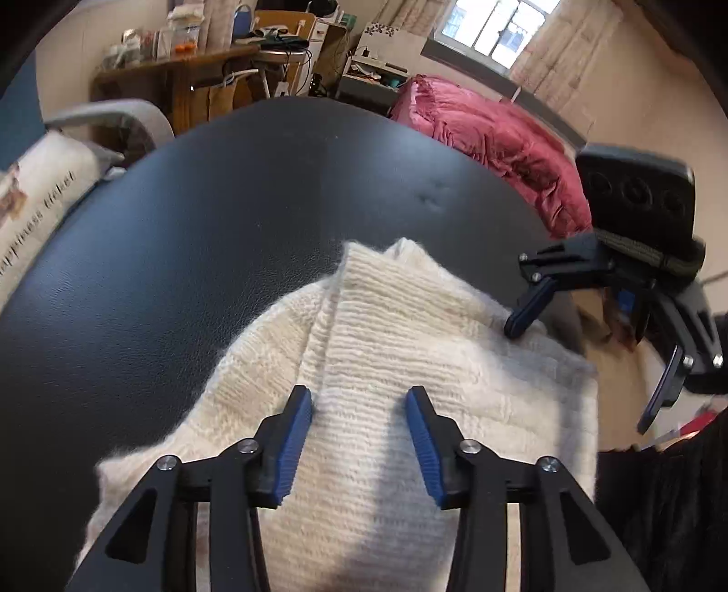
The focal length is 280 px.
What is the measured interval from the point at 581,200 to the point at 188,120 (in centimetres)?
143.6

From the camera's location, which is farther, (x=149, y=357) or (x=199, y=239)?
(x=199, y=239)

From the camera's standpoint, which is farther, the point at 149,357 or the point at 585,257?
the point at 585,257

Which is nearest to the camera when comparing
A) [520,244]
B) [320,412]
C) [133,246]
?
[320,412]

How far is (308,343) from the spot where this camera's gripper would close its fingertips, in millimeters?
33

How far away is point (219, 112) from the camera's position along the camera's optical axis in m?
0.765

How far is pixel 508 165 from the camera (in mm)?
687

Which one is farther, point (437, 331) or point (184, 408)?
point (437, 331)

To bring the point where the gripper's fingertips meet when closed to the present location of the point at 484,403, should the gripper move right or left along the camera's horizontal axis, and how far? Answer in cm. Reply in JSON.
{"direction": "right", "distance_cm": 6.9}

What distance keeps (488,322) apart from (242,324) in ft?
0.495

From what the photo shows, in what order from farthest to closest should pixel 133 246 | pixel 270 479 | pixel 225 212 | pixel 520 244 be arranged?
pixel 520 244 > pixel 225 212 > pixel 133 246 > pixel 270 479

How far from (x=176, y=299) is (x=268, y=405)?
9.1 cm

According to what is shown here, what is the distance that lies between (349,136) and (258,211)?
213 millimetres

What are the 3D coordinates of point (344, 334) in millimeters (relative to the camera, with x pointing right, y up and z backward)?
(-7, -8, -133)

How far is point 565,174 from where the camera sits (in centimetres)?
70.2

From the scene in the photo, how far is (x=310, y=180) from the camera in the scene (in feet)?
0.787

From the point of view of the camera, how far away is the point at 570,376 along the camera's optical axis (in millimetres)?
169

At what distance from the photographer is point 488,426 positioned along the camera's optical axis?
0.425 feet

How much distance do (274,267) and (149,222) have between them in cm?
11.5

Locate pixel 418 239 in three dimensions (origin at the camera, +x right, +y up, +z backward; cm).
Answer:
(5.4, 6.9, -23.8)

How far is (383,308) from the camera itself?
0.475 feet

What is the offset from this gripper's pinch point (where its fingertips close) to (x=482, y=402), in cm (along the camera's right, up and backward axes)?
(6.8, -1.1, -0.5)

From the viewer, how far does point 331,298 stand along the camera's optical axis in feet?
0.474

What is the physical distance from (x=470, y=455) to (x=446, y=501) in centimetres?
1.6

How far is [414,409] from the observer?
0.106 meters

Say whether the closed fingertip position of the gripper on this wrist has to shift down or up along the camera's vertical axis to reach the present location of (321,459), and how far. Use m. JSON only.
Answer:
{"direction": "down", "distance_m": 0.024}

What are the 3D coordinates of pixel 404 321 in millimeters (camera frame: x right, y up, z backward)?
(25, -2, -145)
